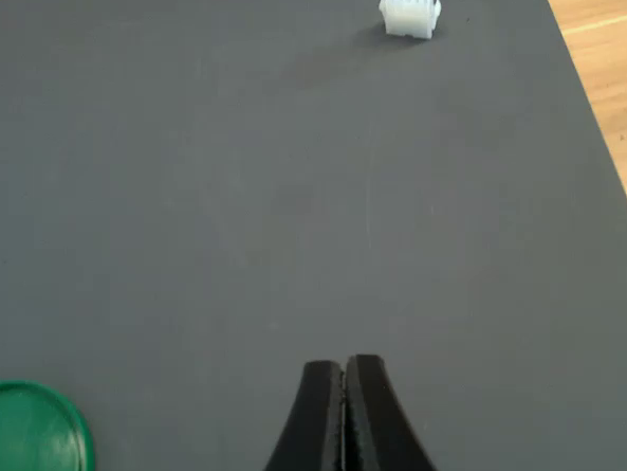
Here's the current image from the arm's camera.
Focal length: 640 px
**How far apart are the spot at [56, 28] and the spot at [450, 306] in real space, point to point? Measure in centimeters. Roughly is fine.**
29

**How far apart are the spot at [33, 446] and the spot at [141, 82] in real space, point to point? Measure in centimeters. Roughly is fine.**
20

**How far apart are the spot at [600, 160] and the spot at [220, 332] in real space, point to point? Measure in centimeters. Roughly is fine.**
19

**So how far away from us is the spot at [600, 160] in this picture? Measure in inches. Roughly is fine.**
12

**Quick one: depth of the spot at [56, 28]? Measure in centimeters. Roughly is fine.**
40

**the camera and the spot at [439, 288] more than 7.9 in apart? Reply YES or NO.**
YES

